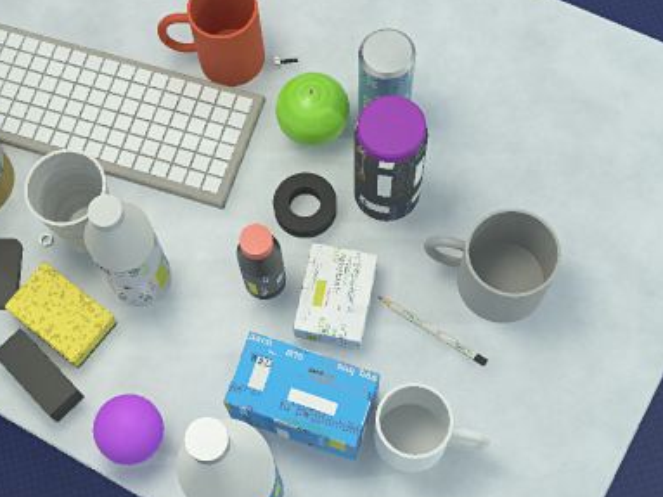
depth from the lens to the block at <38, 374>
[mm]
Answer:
1052
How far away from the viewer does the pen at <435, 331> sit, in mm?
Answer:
1086
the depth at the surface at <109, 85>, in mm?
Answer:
1177
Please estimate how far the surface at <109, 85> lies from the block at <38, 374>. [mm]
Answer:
323
